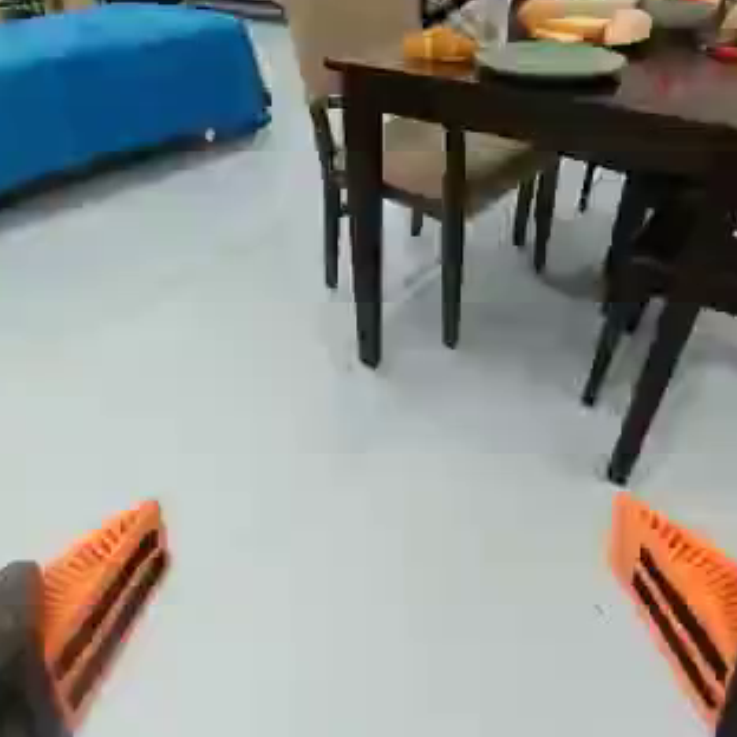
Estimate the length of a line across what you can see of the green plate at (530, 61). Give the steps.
Actual span ≈ 24.6 cm
Edges: (478, 61), (624, 61)
Span in the image = 624 − 478 = 146 px
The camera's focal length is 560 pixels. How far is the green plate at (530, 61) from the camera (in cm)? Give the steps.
Distance from the camera = focal length × actual span ÷ span in the image = 560 × 24.6 ÷ 146 = 94.4 cm
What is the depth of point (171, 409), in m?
1.396
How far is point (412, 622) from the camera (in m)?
0.991
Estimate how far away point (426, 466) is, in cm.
125.0
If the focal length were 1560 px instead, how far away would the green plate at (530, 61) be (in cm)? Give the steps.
Distance from the camera = focal length × actual span ÷ span in the image = 1560 × 24.6 ÷ 146 = 262.8 cm
